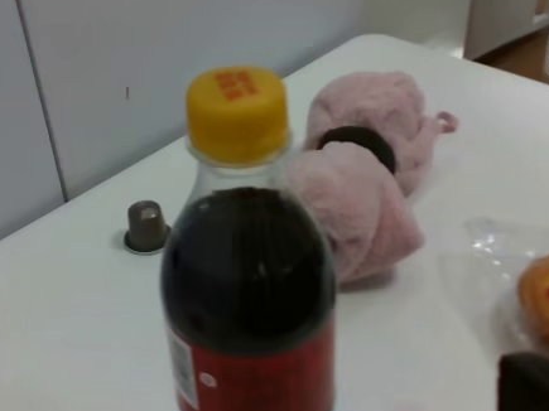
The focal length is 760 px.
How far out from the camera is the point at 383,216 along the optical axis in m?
0.486

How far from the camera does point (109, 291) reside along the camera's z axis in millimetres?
506

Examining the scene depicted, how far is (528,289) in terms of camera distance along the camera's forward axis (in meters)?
0.475

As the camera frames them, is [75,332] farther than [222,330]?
Yes

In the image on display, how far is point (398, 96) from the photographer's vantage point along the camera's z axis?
0.548m

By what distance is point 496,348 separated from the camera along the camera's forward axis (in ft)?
1.533

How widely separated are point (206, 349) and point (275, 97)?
87 mm

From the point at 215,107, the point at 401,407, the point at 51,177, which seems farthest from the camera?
the point at 51,177

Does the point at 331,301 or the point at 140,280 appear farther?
the point at 140,280

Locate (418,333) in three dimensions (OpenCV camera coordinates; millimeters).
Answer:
(88, 78, 476)

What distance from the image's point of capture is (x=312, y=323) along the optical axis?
0.257m

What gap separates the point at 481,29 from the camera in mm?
1678

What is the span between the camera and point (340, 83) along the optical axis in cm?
57.0

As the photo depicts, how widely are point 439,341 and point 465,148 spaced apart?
0.717 ft

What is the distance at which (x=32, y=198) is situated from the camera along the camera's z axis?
0.584 metres

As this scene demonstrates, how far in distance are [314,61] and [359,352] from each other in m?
0.375

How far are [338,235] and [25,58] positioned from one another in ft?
0.836

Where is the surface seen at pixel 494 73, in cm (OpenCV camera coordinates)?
(20.7, -12.5, 73.5)

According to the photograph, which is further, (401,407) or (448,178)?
(448,178)

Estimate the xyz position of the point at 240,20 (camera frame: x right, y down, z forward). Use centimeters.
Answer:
(-3.0, -16.5, 68.2)

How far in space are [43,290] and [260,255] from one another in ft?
1.004

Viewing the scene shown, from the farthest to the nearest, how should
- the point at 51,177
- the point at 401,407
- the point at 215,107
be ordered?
the point at 51,177 > the point at 401,407 > the point at 215,107

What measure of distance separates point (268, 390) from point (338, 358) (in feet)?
0.665
